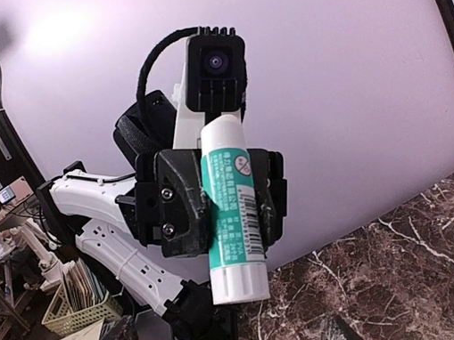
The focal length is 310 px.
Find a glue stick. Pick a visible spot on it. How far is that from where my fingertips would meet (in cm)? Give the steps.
Where the fingertips would meet: at (230, 331), depth ≈ 9.4 cm
Glue stick: at (238, 269), depth ≈ 11.4 cm
Ahead = object depth - fingertip depth = 11.4 - 9.4 = 2.0 cm
Right of the fingertips ≈ 0.3 cm
Down from the fingertips ≈ -1.6 cm
Total distance = sqrt(ahead^2 + right^2 + down^2) = sqrt(2.0^2 + 0.3^2 + (-1.6)^2) = 2.6 cm
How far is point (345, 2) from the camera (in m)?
0.51
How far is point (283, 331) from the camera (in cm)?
47.8
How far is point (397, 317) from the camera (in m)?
0.38
